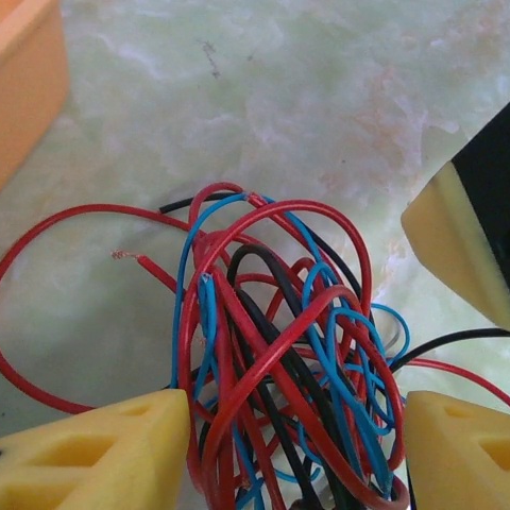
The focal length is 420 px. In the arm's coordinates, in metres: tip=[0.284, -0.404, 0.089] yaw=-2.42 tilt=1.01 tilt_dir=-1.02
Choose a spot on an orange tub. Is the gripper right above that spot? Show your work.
Orange tub: at (9, 57)
Spot straight below the gripper: (295, 385)
Error right in the image ≈ -0.089 m
Error up in the image ≈ 0.090 m
Image right, in the arm's axes = (cos(yaw), sin(yaw)) = (cos(-2.42), sin(-2.42)) = (-0.751, -0.661)
Image up, in the arm's axes = (-sin(yaw), cos(yaw)) = (0.661, -0.751)
Move = error right * image right + error up * image up = -0.089 * (-0.751, -0.661) + 0.090 * (0.661, -0.751) = (0.126, -0.009) m
Goal = tip + move = (0.284, -0.404) + (0.126, -0.009) = (0.410, -0.413) m
Length of the move = sqrt(0.126^2 + (-0.009)^2) = 0.126 m
Lined up (within 0.02 m)? 0.126 >= 0.02, so no
